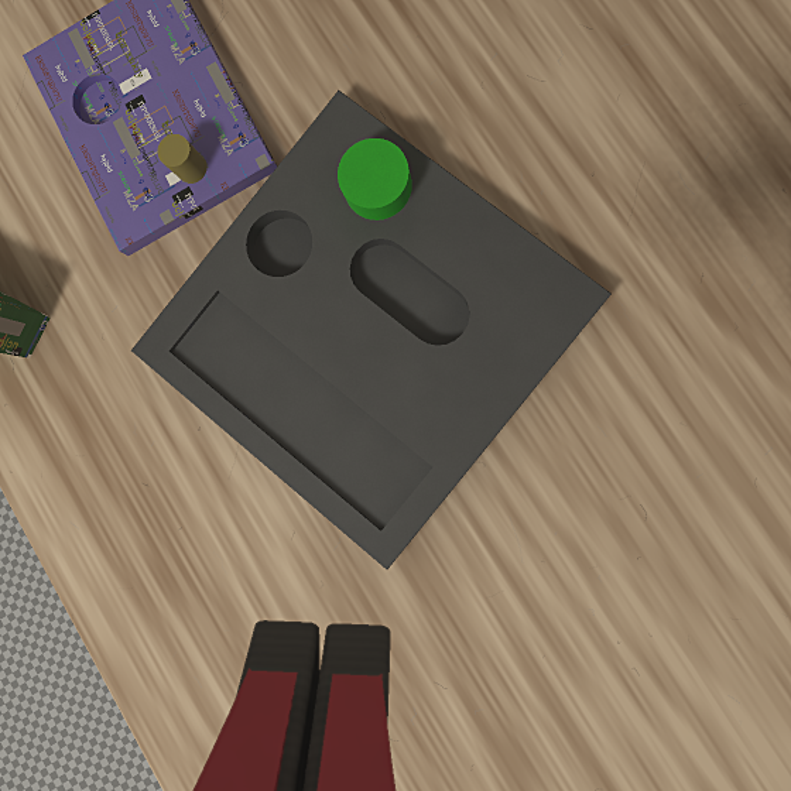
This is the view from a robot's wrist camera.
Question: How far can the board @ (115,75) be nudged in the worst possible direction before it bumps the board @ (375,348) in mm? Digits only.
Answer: 5

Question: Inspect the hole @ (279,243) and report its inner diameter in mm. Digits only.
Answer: 32

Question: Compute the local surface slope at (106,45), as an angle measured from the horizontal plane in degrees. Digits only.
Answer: 0

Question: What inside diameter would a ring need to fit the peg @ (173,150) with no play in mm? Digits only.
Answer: 15

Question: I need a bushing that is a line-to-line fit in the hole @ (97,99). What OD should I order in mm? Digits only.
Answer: 26

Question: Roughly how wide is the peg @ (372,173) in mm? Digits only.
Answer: 31

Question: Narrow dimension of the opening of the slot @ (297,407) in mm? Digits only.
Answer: 37

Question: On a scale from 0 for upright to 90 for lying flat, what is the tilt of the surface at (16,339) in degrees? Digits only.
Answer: 0

